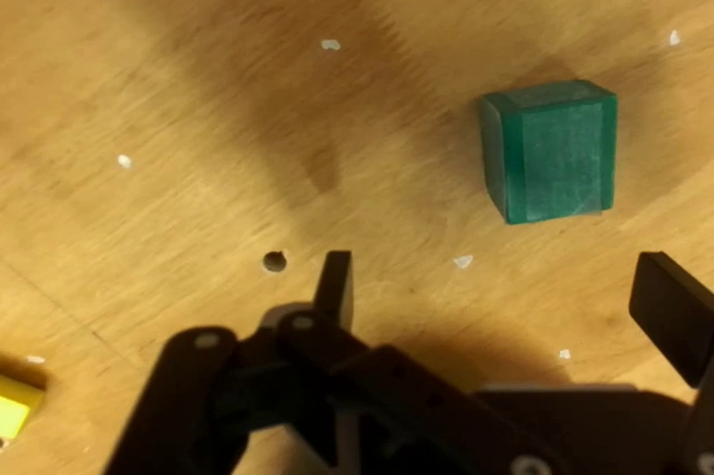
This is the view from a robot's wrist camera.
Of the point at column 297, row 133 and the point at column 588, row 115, the point at column 297, row 133 is lower.
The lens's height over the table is eighteen centimetres.
